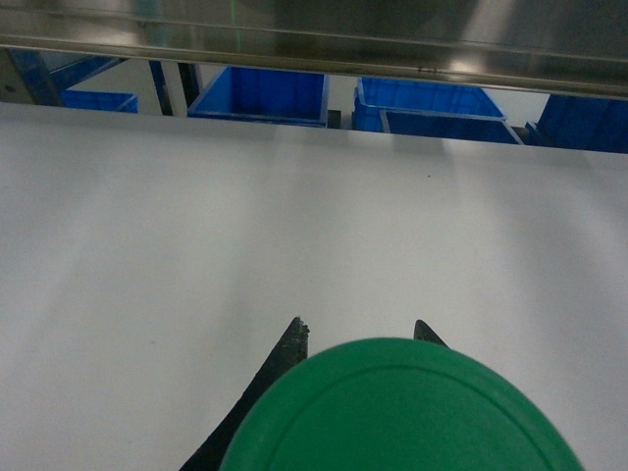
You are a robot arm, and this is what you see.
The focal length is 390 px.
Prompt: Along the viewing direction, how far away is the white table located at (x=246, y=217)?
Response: 365 mm

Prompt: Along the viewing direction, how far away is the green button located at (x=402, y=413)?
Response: 77 mm

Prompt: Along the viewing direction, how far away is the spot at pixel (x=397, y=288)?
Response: 323 mm

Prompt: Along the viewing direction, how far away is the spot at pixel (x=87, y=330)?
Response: 276 mm

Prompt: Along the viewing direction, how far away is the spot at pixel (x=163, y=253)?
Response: 327 mm

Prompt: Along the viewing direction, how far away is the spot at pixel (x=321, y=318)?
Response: 298 mm

